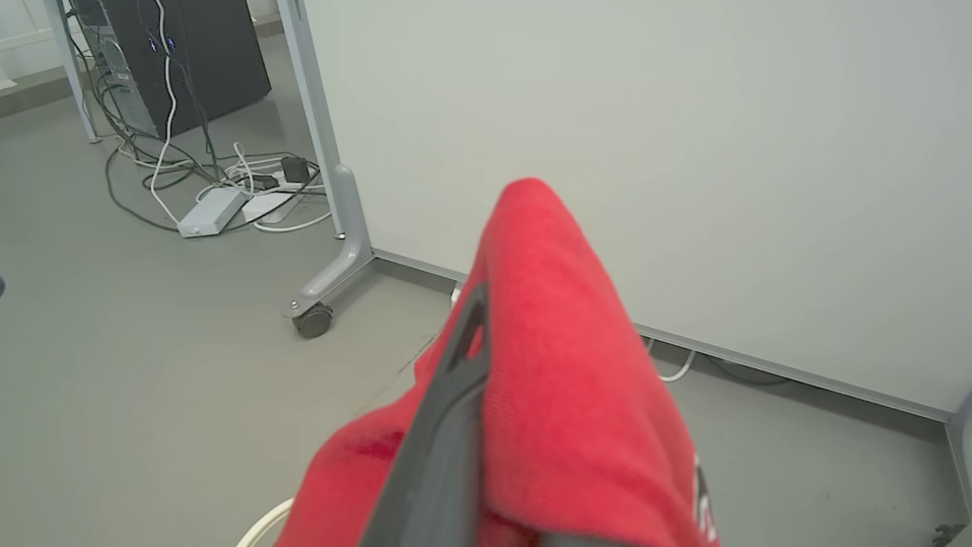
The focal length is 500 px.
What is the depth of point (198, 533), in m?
0.59
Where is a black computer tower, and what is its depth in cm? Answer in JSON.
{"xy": [217, 64], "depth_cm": 169.9}
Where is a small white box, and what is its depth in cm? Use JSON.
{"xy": [221, 201], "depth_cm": 119.4}
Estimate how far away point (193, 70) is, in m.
1.61
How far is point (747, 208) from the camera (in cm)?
57.9
